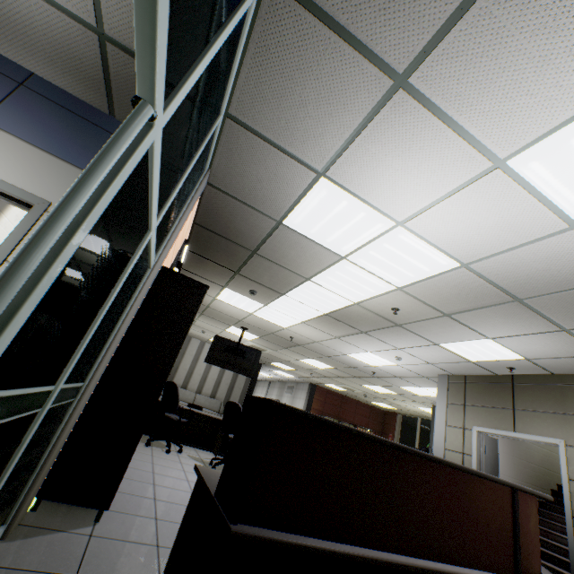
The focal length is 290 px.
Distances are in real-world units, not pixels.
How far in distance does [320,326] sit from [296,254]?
115 inches

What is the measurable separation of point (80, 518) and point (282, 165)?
137 inches

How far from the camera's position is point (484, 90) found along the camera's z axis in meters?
1.79

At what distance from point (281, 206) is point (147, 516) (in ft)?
11.1

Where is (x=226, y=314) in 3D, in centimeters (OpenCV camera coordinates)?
(-172, 78, 814)

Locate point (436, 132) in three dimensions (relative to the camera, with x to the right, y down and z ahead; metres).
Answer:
(1.09, -1.13, 2.10)

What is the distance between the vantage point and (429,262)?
3.45 m

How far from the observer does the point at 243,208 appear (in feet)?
11.7

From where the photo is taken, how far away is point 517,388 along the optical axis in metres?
5.71

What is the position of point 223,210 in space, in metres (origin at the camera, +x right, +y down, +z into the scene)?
(-0.82, -0.99, 3.72)

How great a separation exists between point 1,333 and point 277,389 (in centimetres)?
1908

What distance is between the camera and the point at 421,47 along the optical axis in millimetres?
1697

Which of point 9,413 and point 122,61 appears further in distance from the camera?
point 122,61

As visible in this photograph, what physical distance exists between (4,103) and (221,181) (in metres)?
1.92

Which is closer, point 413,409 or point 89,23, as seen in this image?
point 89,23

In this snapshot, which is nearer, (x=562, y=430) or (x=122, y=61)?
(x=122, y=61)

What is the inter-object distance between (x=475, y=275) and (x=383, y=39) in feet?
9.01

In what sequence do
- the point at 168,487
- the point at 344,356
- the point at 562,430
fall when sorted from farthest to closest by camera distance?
the point at 344,356
the point at 562,430
the point at 168,487

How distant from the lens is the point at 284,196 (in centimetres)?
317

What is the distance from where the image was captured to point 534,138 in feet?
6.40

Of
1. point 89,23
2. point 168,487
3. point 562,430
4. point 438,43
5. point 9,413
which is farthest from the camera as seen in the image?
point 562,430

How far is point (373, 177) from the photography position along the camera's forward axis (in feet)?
8.54

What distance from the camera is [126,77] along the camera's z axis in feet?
7.98
